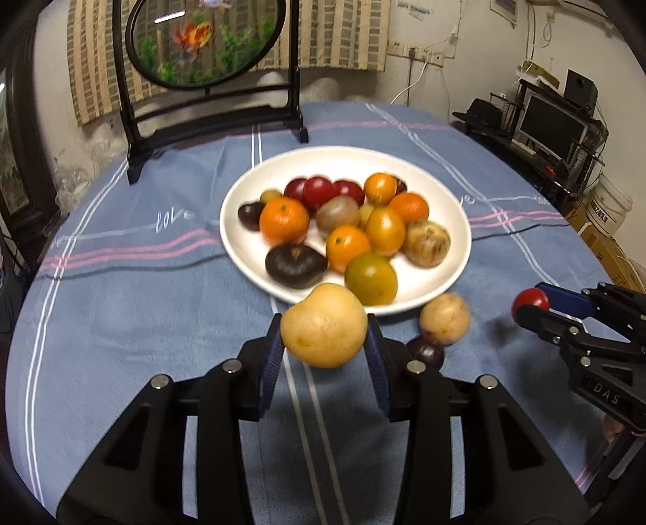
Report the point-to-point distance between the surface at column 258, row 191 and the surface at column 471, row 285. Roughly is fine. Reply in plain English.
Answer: The distance of the surface at column 258, row 191 from the surface at column 471, row 285 is about 0.25 m.
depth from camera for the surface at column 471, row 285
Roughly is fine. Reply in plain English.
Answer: The surface at column 471, row 285 appears at a camera distance of 0.21 m.
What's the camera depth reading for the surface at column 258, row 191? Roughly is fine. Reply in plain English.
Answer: Seen from the camera, the surface at column 258, row 191 lies at a depth of 0.28 m.
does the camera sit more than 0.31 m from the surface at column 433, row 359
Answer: no
